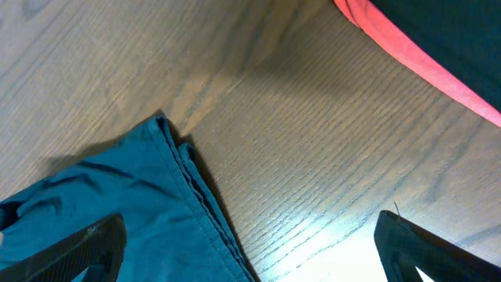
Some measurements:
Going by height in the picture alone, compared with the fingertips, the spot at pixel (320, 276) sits lower.
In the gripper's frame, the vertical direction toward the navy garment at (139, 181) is down.
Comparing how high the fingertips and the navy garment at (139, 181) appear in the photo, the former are lower.
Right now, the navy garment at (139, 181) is 19.7 cm from the gripper tips.
